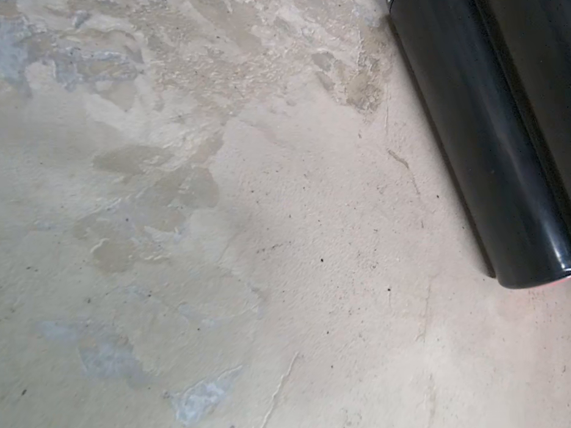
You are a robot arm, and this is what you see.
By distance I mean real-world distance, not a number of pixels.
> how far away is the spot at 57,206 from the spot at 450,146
20.5cm.
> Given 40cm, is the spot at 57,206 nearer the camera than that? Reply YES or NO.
YES.
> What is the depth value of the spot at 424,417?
20.4cm.
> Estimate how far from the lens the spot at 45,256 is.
16.8cm.
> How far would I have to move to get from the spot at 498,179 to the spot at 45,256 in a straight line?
21.7cm.
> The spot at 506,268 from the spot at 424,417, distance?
9.8cm.
